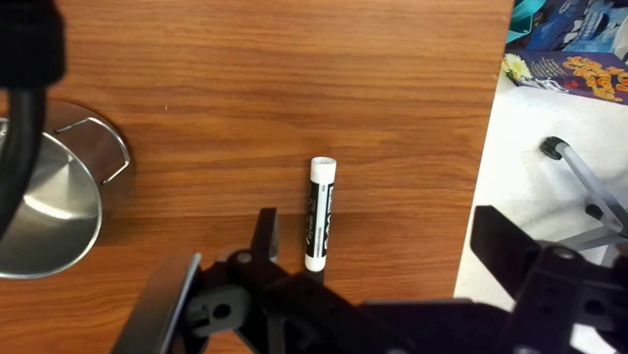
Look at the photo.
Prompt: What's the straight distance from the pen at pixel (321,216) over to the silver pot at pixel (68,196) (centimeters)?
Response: 18.2

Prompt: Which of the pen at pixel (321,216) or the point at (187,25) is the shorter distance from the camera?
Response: point at (187,25)

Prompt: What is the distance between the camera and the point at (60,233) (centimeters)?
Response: 24.6

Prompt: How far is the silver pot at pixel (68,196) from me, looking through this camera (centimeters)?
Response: 25.9

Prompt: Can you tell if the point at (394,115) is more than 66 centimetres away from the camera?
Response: No.

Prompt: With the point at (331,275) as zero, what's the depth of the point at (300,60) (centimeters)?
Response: -6.6

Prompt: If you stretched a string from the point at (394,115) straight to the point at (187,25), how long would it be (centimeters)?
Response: 15.4

